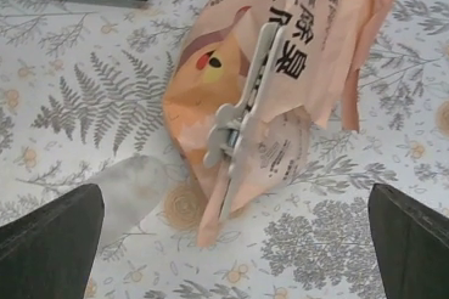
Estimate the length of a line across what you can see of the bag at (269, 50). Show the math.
Real size: about 15.8 cm
Endpoints: (208, 4), (358, 118)
Size in the image = sqrt((358 - 208)^2 + (118 - 4)^2) = 188 px
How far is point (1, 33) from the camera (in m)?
0.456
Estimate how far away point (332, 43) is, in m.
0.341
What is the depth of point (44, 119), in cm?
44.9
